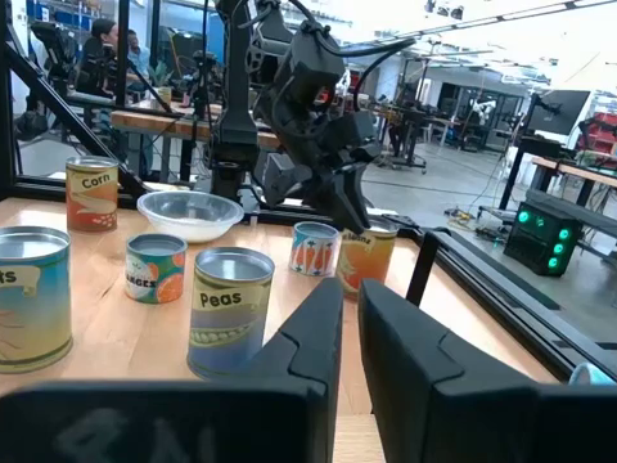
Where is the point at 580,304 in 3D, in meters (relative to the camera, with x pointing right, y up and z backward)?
(1.887, -0.503, -2.863)

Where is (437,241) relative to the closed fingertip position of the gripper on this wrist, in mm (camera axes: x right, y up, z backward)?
(65, 12, -135)

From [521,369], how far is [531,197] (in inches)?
136.13

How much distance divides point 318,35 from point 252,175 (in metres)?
0.340

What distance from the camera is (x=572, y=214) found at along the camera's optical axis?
3154 mm

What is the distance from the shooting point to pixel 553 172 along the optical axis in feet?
10.906

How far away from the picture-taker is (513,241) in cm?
351.1

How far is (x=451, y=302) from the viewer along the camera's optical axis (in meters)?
0.570

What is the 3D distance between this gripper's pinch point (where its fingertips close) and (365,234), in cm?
42.1

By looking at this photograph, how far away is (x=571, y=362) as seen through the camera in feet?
1.443

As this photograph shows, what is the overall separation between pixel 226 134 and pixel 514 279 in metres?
2.928

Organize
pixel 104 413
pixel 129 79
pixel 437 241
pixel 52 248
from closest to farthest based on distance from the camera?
pixel 104 413, pixel 437 241, pixel 52 248, pixel 129 79

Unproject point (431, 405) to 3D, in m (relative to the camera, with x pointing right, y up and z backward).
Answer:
(0.018, -0.026, -0.062)

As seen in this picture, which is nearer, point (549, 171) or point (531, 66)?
point (549, 171)

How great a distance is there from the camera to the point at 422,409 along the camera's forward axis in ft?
0.216

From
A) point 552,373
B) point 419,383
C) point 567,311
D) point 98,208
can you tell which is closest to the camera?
point 419,383

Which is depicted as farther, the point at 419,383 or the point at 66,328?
the point at 66,328

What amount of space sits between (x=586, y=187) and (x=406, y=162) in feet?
7.350

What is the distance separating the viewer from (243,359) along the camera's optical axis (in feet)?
1.162

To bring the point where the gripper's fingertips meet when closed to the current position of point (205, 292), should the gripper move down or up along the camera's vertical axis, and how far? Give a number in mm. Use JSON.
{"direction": "down", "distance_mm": 30}

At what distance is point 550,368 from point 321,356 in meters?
0.481

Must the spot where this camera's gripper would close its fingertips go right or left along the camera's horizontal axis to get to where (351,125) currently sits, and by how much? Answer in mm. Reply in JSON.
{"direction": "right", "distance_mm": 37}

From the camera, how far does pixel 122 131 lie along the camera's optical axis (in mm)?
1872

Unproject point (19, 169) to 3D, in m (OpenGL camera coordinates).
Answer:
(-0.507, 0.110, -0.728)

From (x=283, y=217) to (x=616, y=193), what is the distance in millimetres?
3781

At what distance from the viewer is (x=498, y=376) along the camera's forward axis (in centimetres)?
6.0

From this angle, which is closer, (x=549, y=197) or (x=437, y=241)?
(x=437, y=241)
